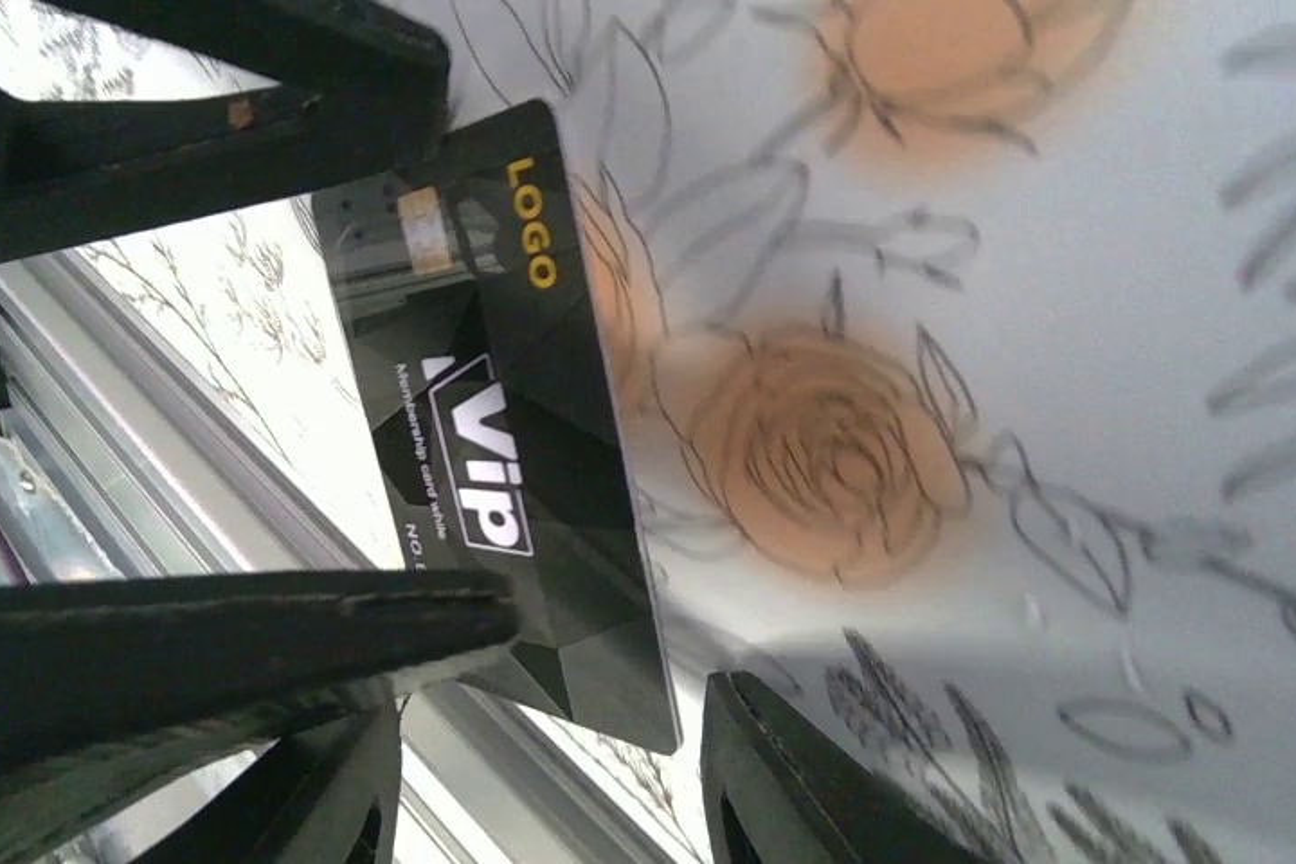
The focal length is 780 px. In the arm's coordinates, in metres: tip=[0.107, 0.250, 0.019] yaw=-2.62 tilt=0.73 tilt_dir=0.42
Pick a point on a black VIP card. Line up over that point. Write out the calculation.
Black VIP card: pixel (449, 234)
Spot straight below the gripper: (630, 659)
Error right in the image ≈ -0.030 m
Error up in the image ≈ 0.055 m
Image right, in the arm's axes = (cos(yaw), sin(yaw)) = (cos(-2.62), sin(-2.62)) = (-0.867, -0.498)
Image up, in the arm's axes = (-sin(yaw), cos(yaw)) = (0.498, -0.867)
Move = error right × image right + error up × image up = -0.030 × (-0.867, -0.498) + 0.055 × (0.498, -0.867) = (0.053, -0.033) m
New position = tip + move = (0.107, 0.250) + (0.053, -0.033) = (0.160, 0.217) m
Distance to move = √(0.053² + (-0.033)²) = 0.062 m
Lined up to begin with (within 0.02 m)? 0.062 ≥ 0.02, so no
